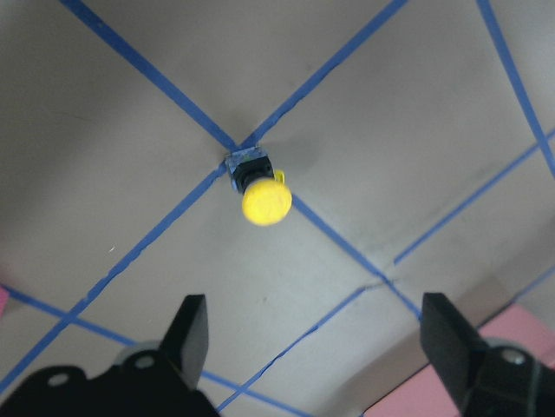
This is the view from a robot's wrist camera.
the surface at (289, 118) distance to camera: 13.8 in.
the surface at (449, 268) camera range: 20.4 in.
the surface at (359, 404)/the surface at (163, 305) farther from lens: The surface at (359, 404).
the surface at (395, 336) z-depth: 22.2 in.
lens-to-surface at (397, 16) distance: 12.9 in.
